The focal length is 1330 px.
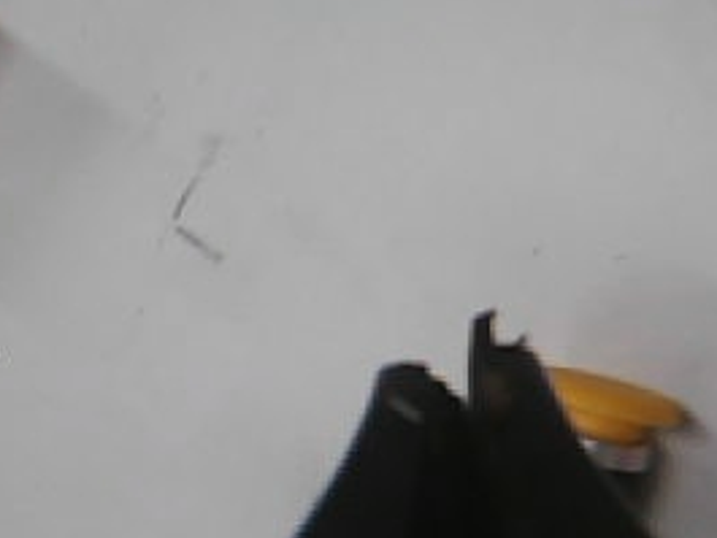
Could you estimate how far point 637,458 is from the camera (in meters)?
0.315

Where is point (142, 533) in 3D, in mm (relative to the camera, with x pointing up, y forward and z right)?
(-69, 372, -57)

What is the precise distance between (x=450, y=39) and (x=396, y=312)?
7.5 cm

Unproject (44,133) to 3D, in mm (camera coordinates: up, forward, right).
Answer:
(39, 387, -90)

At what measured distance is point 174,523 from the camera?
37.0 centimetres

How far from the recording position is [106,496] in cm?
37.5

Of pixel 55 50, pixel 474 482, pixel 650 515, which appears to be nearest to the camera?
pixel 474 482

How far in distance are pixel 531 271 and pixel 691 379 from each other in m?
0.048

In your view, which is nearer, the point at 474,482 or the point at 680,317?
the point at 474,482

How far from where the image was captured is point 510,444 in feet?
0.320

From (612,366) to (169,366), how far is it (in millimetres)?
120

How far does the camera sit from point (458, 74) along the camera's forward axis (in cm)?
35.7

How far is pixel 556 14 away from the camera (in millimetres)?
350

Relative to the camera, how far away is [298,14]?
370 millimetres

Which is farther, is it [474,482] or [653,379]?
[653,379]

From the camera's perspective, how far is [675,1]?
0.342 metres

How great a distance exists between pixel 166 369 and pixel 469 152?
0.101m

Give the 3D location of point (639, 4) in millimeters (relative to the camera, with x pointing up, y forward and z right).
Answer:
(70, 344, 75)

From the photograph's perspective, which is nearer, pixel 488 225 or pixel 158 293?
pixel 488 225

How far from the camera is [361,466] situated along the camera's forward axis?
96 millimetres

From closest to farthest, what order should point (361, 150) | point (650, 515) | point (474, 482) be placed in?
point (474, 482) < point (650, 515) < point (361, 150)

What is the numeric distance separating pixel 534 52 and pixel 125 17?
0.120m

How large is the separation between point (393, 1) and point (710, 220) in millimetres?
104
